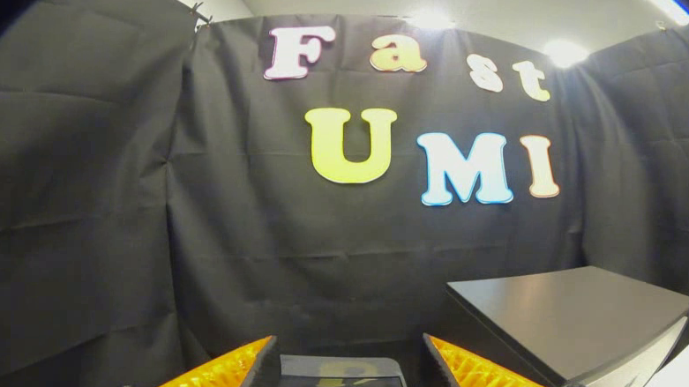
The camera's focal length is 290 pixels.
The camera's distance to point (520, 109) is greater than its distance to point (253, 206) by fifteen centimetres.
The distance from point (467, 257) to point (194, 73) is one hundred twenty-eight centimetres.
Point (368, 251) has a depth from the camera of ninety-five centimetres.
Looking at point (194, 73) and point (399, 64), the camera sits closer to point (194, 73).
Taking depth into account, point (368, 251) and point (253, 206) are forty-two centimetres apart.
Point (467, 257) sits ninety-five centimetres from the camera.
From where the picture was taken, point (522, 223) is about ninety-seven centimetres away.
